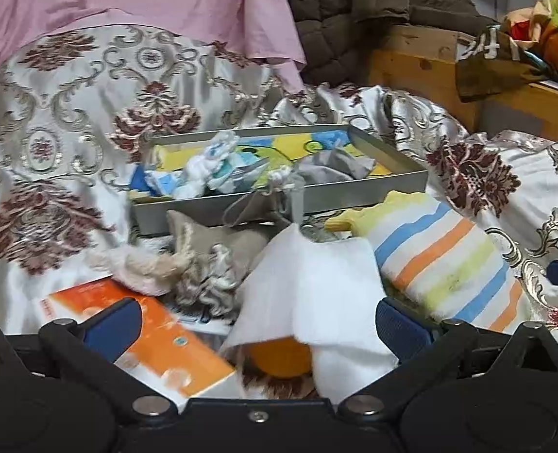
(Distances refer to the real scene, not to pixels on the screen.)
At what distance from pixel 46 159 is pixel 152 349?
40.9 centimetres

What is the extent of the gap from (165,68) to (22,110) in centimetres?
27.7

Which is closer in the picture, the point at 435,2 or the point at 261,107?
the point at 261,107

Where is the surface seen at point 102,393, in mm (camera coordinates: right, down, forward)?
(-35, 34, 62)

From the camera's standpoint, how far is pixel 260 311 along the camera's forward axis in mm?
196

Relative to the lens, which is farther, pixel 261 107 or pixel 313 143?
pixel 261 107

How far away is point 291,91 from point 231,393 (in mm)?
721

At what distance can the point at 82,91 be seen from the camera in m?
0.52

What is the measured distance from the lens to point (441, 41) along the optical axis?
64.9 cm

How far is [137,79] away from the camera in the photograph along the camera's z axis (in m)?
0.58

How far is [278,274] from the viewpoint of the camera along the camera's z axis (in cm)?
20.7

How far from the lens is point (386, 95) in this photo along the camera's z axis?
622 mm

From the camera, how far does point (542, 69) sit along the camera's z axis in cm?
46.1

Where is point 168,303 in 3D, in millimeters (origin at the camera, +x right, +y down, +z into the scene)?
(-76, 54, 242)

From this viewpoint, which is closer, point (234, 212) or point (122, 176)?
point (234, 212)

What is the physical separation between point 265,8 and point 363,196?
0.59 metres

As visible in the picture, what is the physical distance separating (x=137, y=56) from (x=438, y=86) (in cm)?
59.8

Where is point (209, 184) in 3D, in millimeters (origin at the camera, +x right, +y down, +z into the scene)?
(-76, -46, 394)

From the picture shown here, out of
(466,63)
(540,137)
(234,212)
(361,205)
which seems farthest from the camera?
(466,63)

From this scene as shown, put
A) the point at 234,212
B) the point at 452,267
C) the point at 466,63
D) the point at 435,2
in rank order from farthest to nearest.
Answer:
1. the point at 435,2
2. the point at 466,63
3. the point at 234,212
4. the point at 452,267

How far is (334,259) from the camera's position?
0.21m

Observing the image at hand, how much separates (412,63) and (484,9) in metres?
1.61

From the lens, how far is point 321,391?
0.572ft
